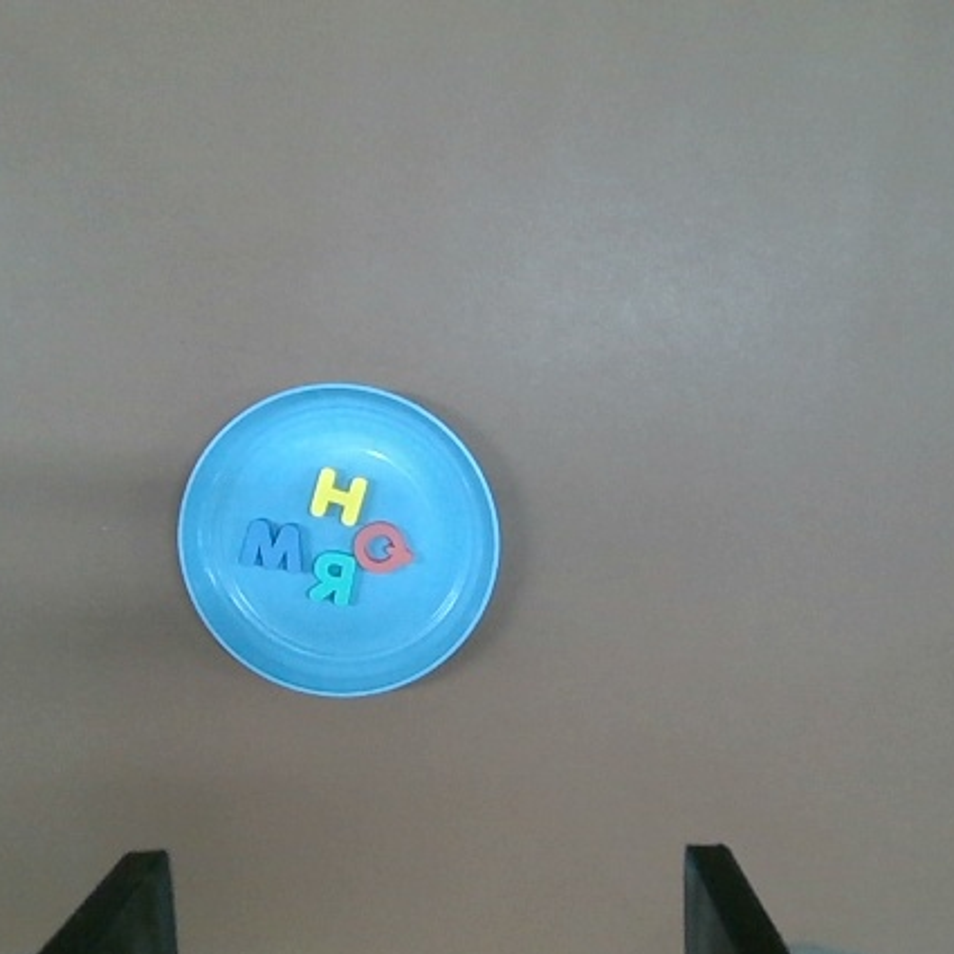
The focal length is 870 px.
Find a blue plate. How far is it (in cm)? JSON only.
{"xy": [340, 544], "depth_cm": 55.3}
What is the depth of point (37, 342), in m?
0.53
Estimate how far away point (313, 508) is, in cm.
54.6
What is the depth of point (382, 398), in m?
0.52
